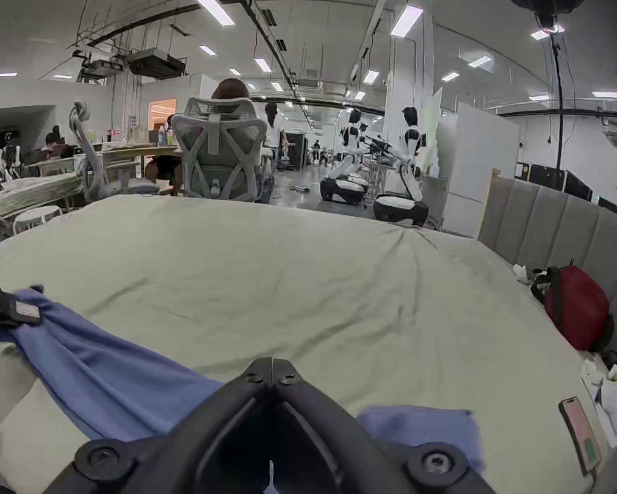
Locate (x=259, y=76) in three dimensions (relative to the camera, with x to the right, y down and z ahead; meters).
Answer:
(-1.378, -5.483, 6.406)

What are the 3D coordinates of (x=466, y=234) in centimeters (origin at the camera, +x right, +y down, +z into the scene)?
(215.9, -17.5, 285.5)

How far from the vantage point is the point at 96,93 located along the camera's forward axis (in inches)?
158.89

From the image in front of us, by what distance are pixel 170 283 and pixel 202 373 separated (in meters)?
0.23

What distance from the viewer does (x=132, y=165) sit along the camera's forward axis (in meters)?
1.25

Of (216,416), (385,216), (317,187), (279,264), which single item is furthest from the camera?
(317,187)

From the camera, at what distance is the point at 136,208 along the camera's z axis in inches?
33.13

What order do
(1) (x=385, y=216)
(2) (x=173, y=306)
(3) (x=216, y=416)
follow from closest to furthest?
(3) (x=216, y=416) → (2) (x=173, y=306) → (1) (x=385, y=216)

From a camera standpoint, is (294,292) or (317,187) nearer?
(294,292)

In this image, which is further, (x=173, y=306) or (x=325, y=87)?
(x=325, y=87)

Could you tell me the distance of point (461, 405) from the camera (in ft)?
0.78

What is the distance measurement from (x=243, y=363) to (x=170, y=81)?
26.558 ft

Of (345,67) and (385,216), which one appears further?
(345,67)

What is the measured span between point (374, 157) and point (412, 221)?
1222 mm

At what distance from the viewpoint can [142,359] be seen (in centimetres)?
21.9

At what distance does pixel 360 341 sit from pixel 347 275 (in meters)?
0.21

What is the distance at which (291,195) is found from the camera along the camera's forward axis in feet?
13.13

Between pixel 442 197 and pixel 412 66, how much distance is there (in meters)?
3.98

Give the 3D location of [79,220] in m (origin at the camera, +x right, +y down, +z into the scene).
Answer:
(-0.877, -0.112, 0.639)

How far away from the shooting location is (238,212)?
904mm

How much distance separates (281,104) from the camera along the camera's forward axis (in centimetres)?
682.9

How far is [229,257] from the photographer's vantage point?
53.5 cm

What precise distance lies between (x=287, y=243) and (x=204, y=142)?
830 mm
